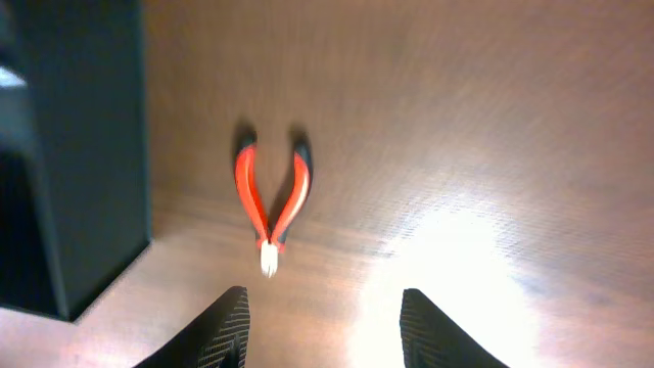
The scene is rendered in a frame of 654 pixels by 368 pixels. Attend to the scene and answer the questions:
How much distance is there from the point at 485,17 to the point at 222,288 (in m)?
0.264

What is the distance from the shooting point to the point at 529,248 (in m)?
0.232

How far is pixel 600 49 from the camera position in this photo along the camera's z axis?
17.8 centimetres

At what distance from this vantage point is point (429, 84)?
0.193 m

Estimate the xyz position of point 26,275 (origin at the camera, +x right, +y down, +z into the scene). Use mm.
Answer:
(-188, 58, 208)

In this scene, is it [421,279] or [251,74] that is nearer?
[251,74]

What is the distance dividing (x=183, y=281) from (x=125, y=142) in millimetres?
131

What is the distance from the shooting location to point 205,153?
224mm

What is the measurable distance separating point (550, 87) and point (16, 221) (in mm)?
379

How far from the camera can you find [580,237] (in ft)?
0.739

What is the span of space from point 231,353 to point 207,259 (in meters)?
0.196

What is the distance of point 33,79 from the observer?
0.129m

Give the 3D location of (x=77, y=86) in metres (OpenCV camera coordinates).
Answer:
(-0.114, -0.044, 0.151)

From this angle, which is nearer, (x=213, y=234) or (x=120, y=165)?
(x=120, y=165)

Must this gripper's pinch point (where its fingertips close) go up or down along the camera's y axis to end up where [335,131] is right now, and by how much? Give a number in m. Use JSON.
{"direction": "up", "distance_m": 0.067}

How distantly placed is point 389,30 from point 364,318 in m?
0.216

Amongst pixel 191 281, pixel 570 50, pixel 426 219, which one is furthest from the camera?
pixel 191 281

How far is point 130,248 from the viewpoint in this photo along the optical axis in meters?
0.233

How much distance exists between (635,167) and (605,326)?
0.135 metres

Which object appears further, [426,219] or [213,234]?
[213,234]

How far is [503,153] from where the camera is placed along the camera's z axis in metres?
0.206

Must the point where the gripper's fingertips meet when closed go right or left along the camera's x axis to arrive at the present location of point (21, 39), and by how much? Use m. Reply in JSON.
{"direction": "left", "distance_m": 0.111}

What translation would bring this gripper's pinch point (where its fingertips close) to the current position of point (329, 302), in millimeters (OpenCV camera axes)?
(5, 62, 174)

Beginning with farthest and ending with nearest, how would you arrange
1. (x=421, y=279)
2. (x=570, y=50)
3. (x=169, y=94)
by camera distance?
(x=421, y=279), (x=169, y=94), (x=570, y=50)

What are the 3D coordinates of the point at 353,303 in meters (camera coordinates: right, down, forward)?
(0.023, 0.097, 0.267)

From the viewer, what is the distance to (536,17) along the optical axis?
175 mm

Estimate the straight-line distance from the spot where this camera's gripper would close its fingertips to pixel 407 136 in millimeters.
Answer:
139
